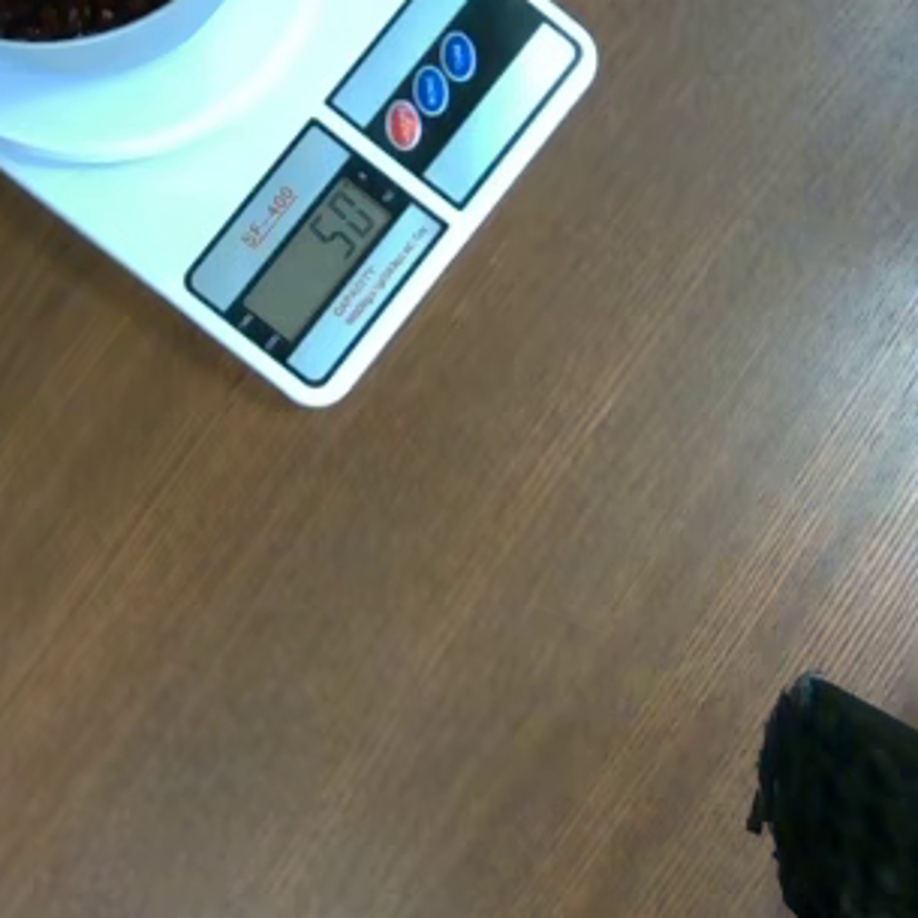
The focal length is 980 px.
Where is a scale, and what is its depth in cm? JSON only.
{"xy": [284, 167], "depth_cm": 31.1}
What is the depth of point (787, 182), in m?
0.33
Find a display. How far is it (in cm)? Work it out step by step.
Pixel: (338, 236)
Edge pixels: (265, 323), (369, 195)
Span in the image = √((369 - 265)² + (323 - 195)²) = 165 px
Real span ≈ 5.3 cm
Distance = focal length × real span / span in the image = 980 × 5.3 / 165 = 31.5 cm
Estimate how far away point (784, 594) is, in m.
0.31
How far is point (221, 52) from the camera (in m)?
0.30
